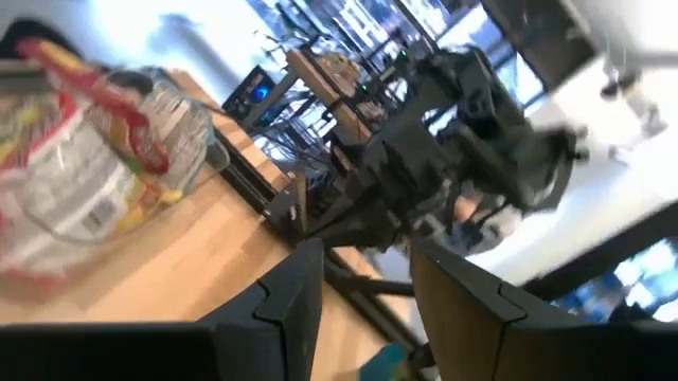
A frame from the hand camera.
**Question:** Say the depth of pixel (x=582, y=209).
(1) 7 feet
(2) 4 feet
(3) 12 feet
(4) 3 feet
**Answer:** (3) 12 feet

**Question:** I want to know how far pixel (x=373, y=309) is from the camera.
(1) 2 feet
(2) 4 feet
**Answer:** (1) 2 feet

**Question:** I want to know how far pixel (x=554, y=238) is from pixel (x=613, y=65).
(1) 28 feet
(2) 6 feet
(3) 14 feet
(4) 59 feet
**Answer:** (2) 6 feet

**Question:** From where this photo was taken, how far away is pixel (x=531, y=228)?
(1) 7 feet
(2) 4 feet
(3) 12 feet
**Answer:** (3) 12 feet

